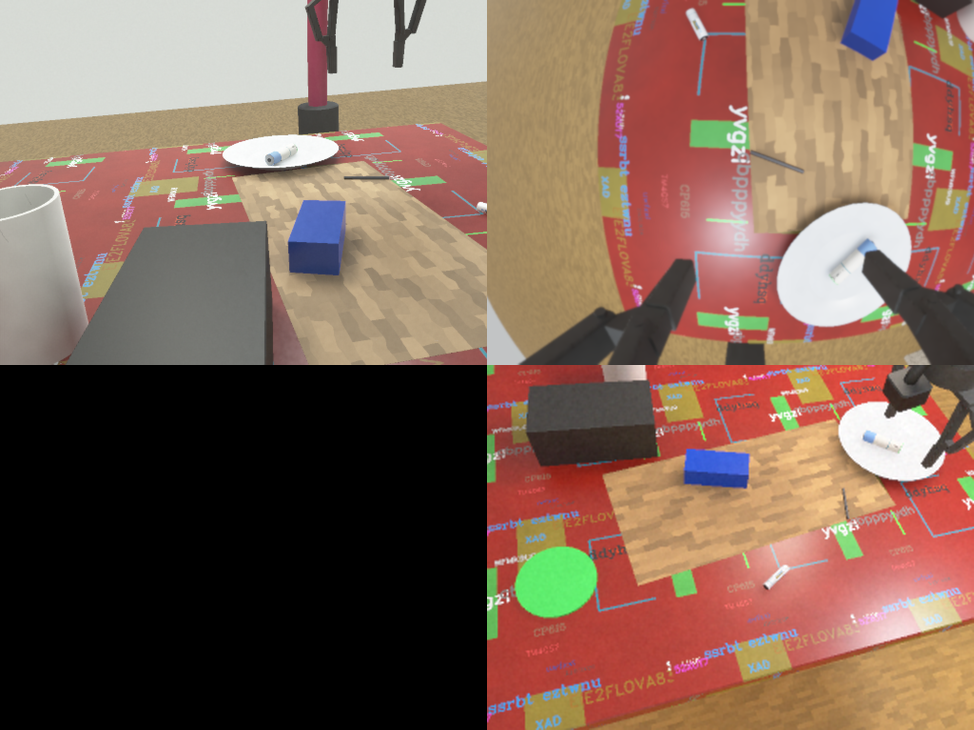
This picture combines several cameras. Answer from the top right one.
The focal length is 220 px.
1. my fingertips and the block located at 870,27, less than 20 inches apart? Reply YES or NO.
YES
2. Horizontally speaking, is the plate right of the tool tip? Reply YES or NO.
YES
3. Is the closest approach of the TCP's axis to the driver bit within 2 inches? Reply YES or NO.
YES
